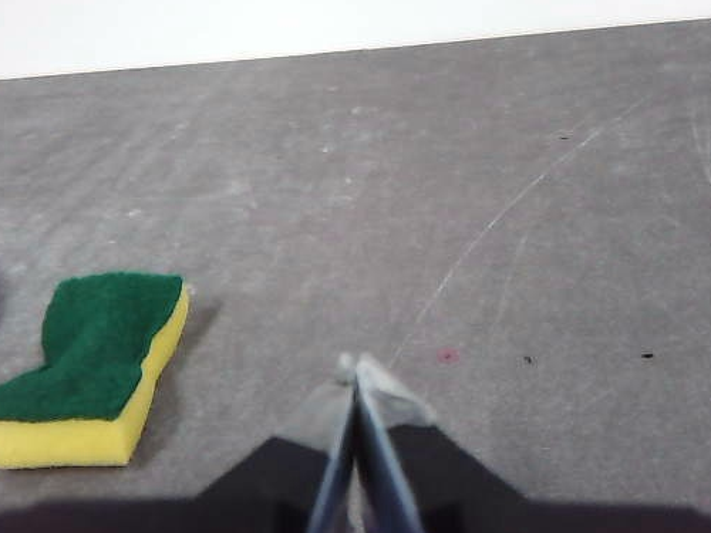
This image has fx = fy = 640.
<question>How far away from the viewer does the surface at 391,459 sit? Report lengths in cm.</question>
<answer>The depth is 9.0 centimeters.</answer>
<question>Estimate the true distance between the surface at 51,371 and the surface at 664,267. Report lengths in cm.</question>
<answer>30.8 centimeters or so.</answer>
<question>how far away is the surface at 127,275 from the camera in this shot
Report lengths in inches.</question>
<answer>About 13.1 inches from the camera.</answer>
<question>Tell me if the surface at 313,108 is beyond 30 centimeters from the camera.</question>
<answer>yes</answer>
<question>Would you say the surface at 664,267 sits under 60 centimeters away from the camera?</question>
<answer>yes</answer>
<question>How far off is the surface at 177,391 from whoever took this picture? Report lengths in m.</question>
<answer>About 0.314 meters.</answer>
